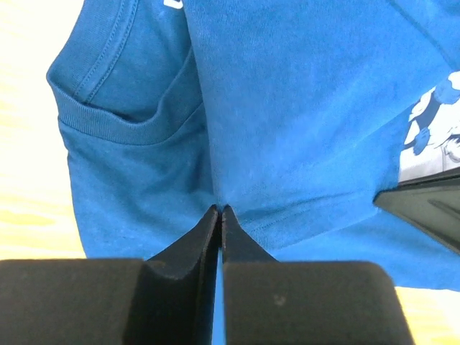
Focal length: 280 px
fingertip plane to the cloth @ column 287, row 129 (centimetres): 6
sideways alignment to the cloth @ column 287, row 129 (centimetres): 4 right
